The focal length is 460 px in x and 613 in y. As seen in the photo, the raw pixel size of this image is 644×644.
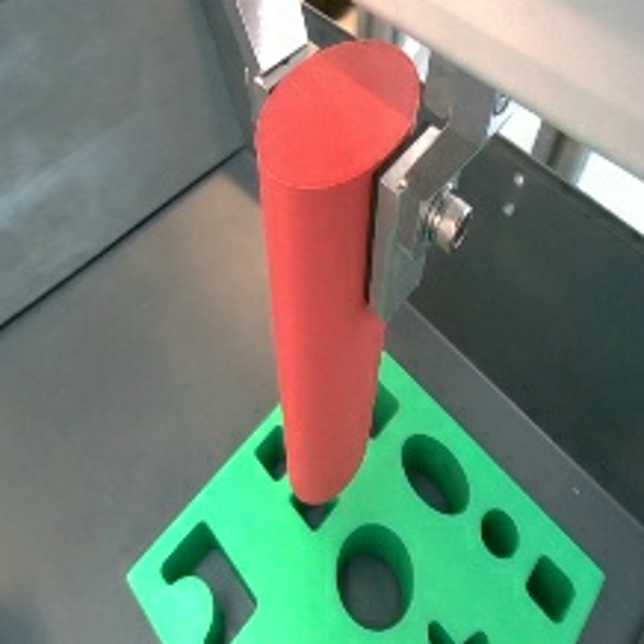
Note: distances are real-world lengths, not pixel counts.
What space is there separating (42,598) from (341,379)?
12.71 inches

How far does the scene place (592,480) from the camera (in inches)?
15.51

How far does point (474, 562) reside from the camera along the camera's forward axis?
31.3cm

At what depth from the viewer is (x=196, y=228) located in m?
0.52

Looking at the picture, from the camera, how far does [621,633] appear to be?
339 millimetres

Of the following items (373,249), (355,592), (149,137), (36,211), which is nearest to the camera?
(373,249)

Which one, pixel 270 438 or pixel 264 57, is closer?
pixel 264 57

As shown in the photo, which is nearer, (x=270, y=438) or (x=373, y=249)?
(x=373, y=249)

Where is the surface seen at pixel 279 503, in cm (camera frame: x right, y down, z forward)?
(-3.1, 9.8, 33.0)

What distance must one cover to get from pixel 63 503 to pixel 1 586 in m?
0.06

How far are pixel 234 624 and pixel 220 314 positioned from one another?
0.732ft

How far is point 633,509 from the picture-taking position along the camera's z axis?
0.38 m

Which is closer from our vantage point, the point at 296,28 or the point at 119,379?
the point at 296,28

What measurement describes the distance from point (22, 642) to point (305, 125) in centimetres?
37.1

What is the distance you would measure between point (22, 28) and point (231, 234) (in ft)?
0.77

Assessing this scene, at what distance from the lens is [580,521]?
0.38 metres

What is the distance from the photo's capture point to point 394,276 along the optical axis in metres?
0.13

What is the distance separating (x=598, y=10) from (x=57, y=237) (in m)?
0.51

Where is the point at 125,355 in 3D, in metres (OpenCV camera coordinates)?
(-0.191, 0.025, 0.444)

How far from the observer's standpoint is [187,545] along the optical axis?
324mm

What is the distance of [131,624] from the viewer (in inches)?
13.21

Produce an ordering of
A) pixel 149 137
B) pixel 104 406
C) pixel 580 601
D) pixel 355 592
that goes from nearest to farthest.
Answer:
1. pixel 580 601
2. pixel 355 592
3. pixel 104 406
4. pixel 149 137

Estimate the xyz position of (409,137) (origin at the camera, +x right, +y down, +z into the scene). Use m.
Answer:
(0.022, -0.035, 0.116)
